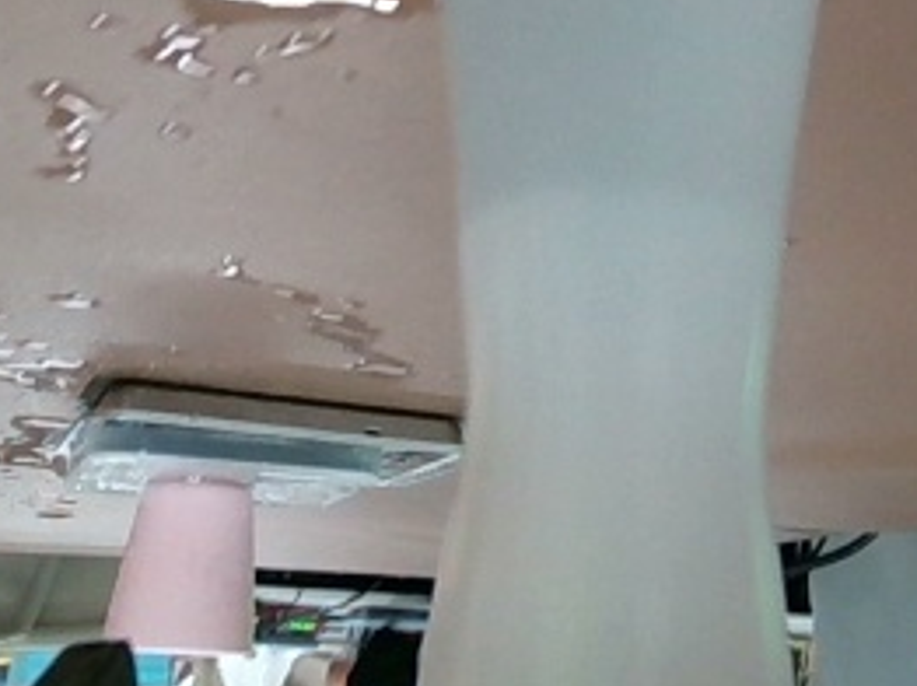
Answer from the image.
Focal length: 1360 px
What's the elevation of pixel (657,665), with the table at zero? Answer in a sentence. Relative to the table, the height of pixel (657,665) is 130 mm.
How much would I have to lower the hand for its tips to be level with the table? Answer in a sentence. To bring its tips level with the table, the hand must descend 129 mm.
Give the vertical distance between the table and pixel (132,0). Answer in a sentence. Pixel (132,0) is 0 mm above the table.
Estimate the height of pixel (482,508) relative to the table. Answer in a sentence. Relative to the table, the height of pixel (482,508) is 110 mm.
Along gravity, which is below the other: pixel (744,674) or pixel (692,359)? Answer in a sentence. The one that's lower is pixel (692,359).
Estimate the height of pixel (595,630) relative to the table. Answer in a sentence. Measured up from the table, pixel (595,630) is at 126 mm.
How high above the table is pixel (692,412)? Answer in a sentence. Pixel (692,412) is 95 mm above the table.
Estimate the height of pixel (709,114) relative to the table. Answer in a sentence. Measured up from the table, pixel (709,114) is at 48 mm.
